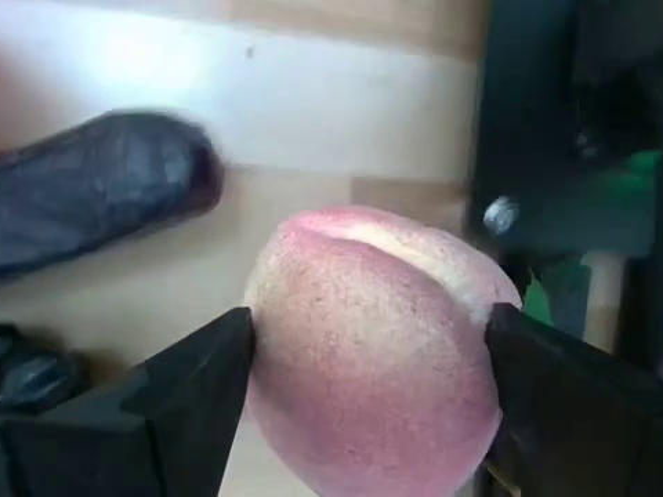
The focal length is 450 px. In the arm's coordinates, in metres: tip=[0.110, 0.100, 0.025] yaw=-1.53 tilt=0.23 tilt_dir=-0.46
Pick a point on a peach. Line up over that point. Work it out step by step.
Peach: at (379, 344)
Spot straight below the gripper: (366, 326)
Offset right in the image ≈ 0.000 m
Offset up in the image ≈ 0.001 m
Image right, in the arm's axes = (cos(yaw), sin(yaw)) = (cos(-1.53), sin(-1.53)) = (0.041, -0.999)
Image up, in the arm's axes = (-sin(yaw), cos(yaw)) = (0.999, 0.041)
Move = offset right · image right + offset up · image up = 0.000 · (0.041, -0.999) + 0.001 · (0.999, 0.041) = (0.001, 0.000) m
Target = tip + move = (0.110, 0.100) + (0.001, 0.000) = (0.111, 0.100) m
Distance to move = √(0.001² + 0.000²) = 0.001 m
Already lined up (within 0.02 m)? 0.001 < 0.02, so yes
